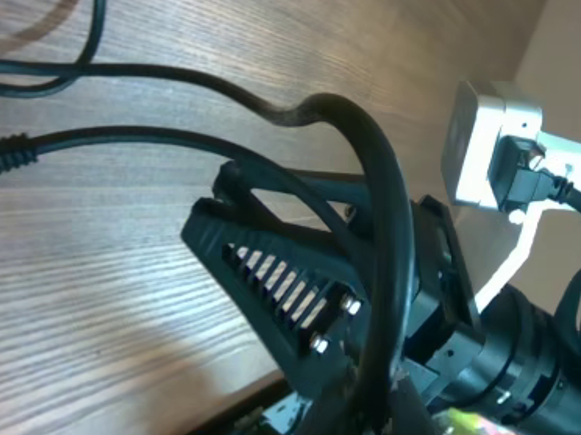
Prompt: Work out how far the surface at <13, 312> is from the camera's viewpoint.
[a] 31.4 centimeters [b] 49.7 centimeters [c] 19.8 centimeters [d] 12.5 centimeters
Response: a

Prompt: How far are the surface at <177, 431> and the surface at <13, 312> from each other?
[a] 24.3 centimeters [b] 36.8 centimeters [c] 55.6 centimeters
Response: a

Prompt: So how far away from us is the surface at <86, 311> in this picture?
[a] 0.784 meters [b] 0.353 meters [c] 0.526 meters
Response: b

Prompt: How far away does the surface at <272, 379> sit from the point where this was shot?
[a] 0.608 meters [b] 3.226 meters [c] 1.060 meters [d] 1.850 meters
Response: a

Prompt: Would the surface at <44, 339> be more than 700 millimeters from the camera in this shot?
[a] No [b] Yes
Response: a

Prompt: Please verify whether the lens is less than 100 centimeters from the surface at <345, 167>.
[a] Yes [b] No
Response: a

